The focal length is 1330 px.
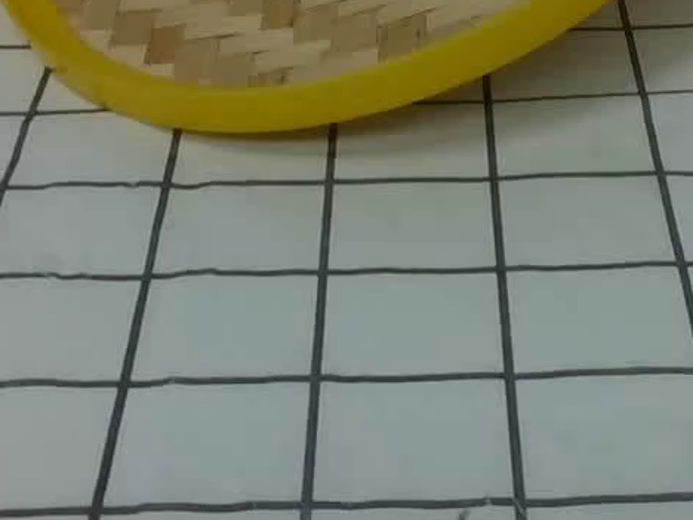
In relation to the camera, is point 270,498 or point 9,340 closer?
point 270,498

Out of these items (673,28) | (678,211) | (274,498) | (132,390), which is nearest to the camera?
(274,498)

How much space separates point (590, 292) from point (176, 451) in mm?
112

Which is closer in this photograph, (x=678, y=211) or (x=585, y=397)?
(x=585, y=397)

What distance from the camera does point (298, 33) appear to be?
1.376 ft

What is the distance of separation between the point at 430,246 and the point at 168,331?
7.3cm

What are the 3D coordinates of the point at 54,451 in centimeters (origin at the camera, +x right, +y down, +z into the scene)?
(-6.7, 4.4, 30.9)

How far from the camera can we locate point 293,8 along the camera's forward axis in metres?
0.433

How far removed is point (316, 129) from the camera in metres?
0.401

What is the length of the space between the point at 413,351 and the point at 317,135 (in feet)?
0.317

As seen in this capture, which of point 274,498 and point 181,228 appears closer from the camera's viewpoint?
point 274,498

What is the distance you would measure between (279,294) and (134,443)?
0.193 ft

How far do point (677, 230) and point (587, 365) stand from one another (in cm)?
5.8

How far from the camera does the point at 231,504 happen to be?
0.963ft

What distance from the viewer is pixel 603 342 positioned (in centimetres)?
32.6

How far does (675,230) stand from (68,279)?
162 millimetres

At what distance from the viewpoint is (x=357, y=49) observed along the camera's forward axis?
1.311 ft

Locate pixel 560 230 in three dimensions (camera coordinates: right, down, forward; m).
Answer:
(0.058, -0.008, 0.359)

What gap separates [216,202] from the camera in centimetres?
37.7

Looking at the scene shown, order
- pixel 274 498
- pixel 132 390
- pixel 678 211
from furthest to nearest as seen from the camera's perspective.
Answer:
pixel 678 211, pixel 132 390, pixel 274 498

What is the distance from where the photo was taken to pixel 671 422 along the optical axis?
0.997 feet

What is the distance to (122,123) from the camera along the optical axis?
40.9 cm

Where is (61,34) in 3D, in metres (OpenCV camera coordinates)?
(-0.086, -0.068, 0.412)
